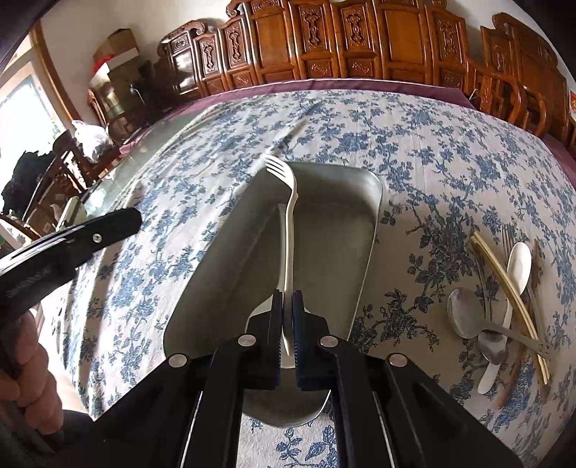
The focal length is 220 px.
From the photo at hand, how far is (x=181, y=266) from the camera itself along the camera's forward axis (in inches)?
9.43

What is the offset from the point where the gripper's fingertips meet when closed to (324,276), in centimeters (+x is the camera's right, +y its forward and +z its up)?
(3.3, 6.5, 0.7)

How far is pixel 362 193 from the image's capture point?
20.0cm

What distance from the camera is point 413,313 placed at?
15.6cm

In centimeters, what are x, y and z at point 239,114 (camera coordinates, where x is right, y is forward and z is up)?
(-11.9, 48.6, 32.7)

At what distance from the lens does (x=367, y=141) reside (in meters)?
0.301

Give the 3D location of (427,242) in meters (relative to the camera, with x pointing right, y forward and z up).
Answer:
(0.140, 0.188, 0.001)

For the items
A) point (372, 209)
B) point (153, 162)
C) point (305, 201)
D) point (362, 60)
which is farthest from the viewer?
point (362, 60)

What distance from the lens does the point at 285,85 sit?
0.910m

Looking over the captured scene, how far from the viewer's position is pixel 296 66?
3.041 ft

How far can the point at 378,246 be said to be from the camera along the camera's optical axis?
0.199 metres

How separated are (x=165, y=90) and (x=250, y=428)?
2021 millimetres

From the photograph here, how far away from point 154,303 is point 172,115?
144.6 centimetres

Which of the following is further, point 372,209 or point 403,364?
point 372,209

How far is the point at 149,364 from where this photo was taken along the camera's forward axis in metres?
0.175

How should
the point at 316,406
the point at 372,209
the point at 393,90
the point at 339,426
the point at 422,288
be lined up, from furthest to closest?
the point at 393,90, the point at 372,209, the point at 422,288, the point at 316,406, the point at 339,426

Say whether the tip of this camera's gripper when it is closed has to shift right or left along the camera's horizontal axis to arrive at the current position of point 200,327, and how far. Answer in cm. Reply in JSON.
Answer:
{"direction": "left", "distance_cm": 7.4}

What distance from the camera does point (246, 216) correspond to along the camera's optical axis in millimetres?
211

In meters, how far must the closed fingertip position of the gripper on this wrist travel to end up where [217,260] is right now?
0.083

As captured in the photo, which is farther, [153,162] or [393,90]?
[393,90]

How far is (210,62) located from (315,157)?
55.58 inches

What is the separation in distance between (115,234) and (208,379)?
109mm

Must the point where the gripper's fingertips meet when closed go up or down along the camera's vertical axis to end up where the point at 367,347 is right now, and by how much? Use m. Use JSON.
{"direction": "down", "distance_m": 0.045}

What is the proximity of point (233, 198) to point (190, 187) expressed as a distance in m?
0.105

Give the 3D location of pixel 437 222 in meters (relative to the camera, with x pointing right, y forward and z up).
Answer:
(0.162, 0.198, 0.022)

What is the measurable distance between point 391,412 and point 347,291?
13.5 centimetres

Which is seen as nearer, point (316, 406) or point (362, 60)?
point (316, 406)
